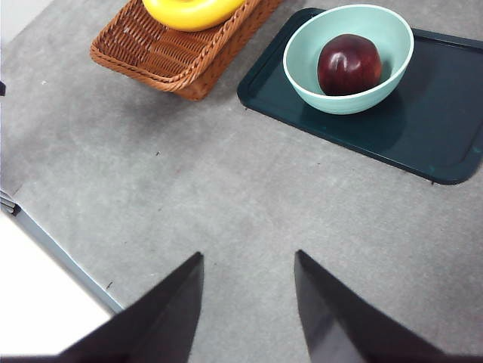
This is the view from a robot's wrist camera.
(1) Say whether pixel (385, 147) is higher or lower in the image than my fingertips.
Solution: higher
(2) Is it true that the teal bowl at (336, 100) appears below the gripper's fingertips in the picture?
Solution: no
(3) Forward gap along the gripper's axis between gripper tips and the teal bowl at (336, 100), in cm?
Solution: roughly 20.6 cm
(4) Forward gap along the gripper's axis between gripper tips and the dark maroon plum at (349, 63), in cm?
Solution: roughly 23.4 cm
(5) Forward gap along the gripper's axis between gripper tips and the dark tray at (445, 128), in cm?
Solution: roughly 21.1 cm
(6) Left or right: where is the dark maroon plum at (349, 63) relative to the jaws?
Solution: right
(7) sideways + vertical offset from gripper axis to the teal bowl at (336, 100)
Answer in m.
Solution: 0.079 m to the right, 0.029 m up
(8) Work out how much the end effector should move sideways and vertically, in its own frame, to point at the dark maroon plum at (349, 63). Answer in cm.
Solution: 9.5 cm to the right, 5.8 cm up
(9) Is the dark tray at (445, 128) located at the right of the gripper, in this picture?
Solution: yes
